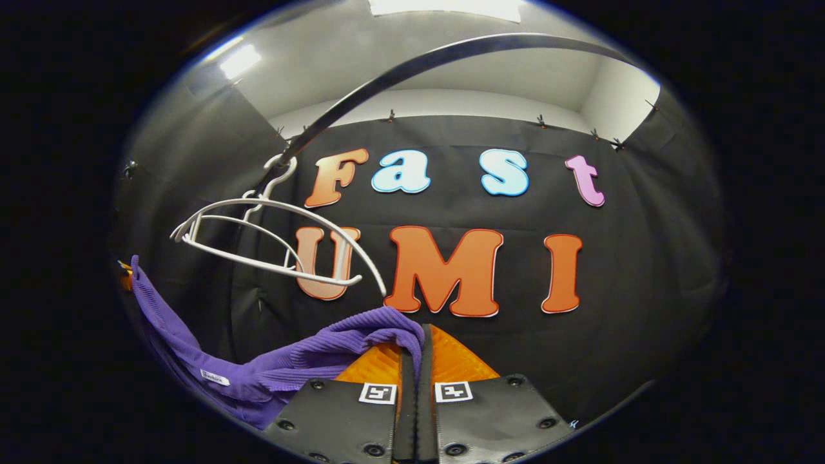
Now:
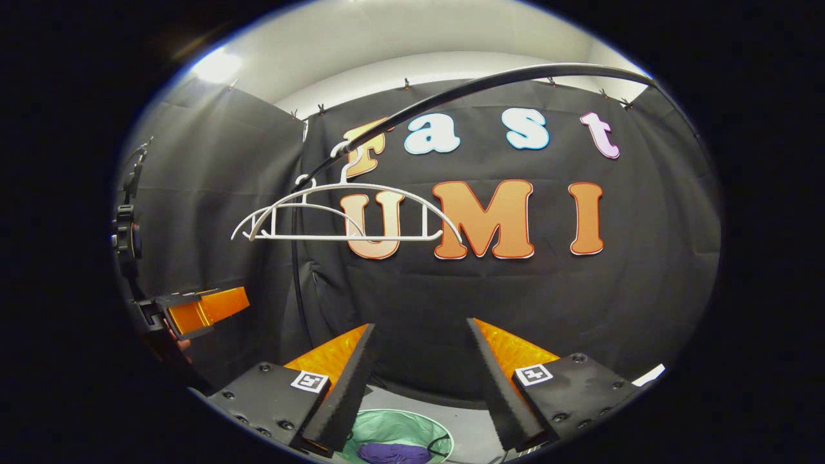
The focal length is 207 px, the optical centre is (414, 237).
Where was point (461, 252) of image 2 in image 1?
[414, 306]
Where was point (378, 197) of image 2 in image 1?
[332, 234]
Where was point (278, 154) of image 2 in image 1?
[250, 170]
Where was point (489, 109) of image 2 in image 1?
[468, 149]
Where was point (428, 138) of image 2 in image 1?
[397, 175]
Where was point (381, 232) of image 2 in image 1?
[330, 273]
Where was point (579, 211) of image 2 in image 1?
[554, 265]
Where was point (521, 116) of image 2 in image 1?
[501, 158]
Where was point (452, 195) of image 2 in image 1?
[410, 242]
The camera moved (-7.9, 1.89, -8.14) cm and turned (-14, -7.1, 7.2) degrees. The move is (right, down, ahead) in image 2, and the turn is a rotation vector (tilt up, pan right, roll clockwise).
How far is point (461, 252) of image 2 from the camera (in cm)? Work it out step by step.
Same point in image 1: (414, 306)
Lens distortion: too large to triangulate
Estimated depth ~ 73.2 cm
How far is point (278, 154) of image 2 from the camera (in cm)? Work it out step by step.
Same point in image 1: (250, 170)
Lens distortion: too large to triangulate
Estimated depth ~ 85.4 cm
